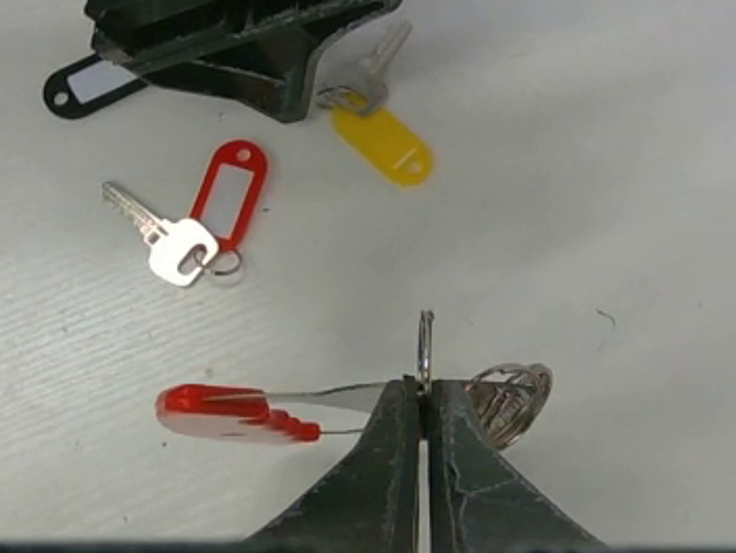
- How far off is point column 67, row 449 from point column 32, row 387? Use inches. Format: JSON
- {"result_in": 1.0}
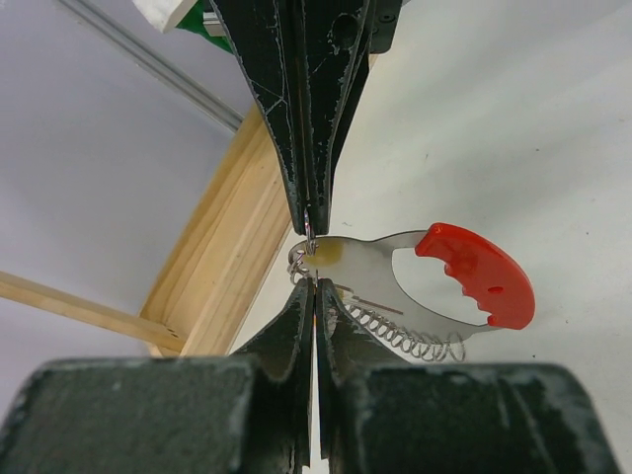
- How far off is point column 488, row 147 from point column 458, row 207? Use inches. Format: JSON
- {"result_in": 2.4}
